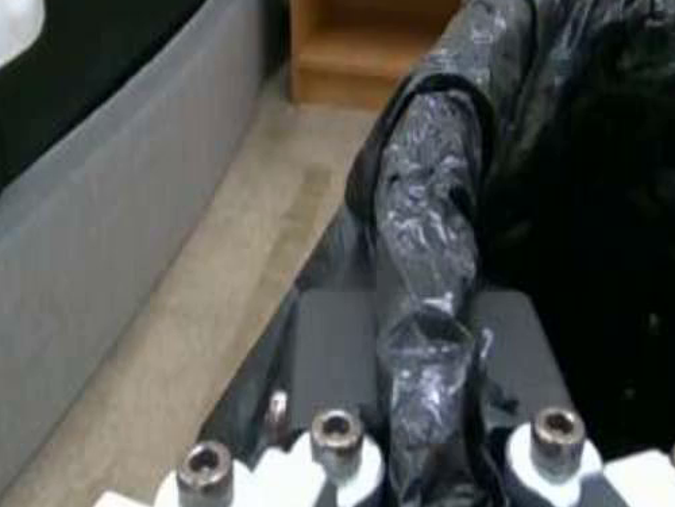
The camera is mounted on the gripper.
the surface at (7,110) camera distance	595mm.
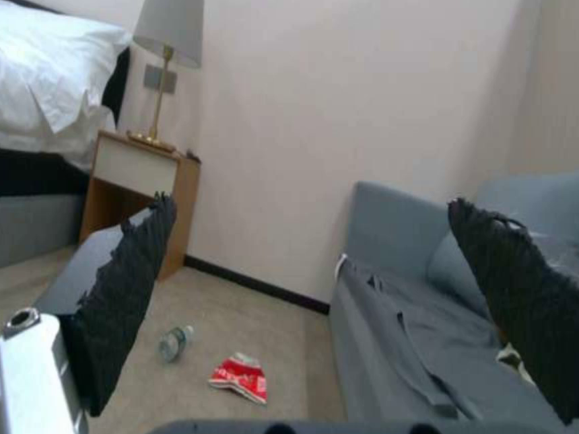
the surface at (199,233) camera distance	1818mm.
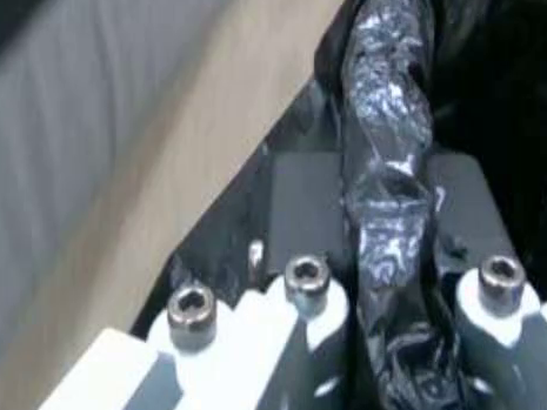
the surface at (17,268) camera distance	516mm.
